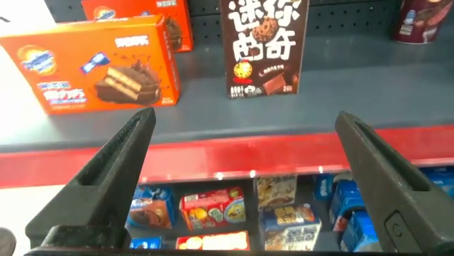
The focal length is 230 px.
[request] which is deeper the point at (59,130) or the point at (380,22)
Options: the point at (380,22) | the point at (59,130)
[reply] the point at (380,22)
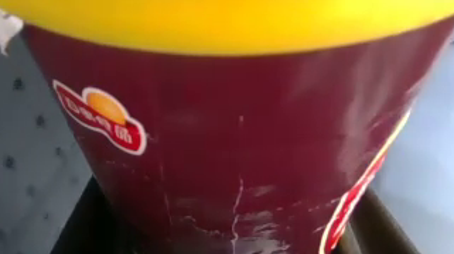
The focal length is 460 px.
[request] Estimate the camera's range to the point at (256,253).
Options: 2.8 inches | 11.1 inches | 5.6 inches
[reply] 2.8 inches
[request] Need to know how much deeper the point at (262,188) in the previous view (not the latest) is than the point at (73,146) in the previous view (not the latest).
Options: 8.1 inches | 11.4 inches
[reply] 11.4 inches
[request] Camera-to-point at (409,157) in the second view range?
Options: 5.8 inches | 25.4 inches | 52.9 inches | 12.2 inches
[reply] 12.2 inches
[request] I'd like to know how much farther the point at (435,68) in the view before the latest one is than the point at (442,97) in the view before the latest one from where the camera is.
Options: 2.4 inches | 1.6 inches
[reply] 2.4 inches
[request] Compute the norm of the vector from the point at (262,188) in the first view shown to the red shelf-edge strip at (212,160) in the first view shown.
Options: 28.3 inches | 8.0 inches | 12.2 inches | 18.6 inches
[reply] 12.2 inches
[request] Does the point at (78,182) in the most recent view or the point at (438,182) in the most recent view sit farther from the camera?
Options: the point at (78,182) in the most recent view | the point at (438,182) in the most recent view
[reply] the point at (438,182) in the most recent view
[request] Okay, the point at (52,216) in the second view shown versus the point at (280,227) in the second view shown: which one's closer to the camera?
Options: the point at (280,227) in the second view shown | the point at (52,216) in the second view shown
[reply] the point at (280,227) in the second view shown
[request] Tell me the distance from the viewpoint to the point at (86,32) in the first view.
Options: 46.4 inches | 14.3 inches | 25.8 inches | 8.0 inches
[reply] 8.0 inches
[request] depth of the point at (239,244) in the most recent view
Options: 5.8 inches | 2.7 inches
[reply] 2.7 inches
